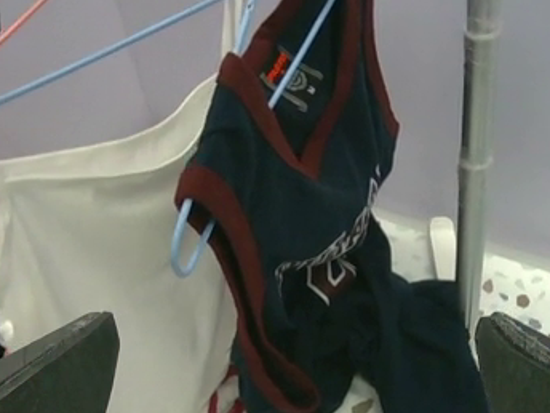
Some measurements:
What's the depth to the surface at <291, 64> (centimetres)? Roughly is fine.
about 43 centimetres

how far is it the surface at <477, 44> to the surface at <175, 292>
Measure in centimetres. Roughly is fine.
about 27 centimetres

In this image, is the surface at <175, 292> over 100 centimetres away from the camera?
no

closer to camera: the surface at <130, 383> or the surface at <408, 300>?
the surface at <130, 383>

In this photo, does the surface at <370, 186> lie less than 82 centimetres from the point the shot was taken from?
yes

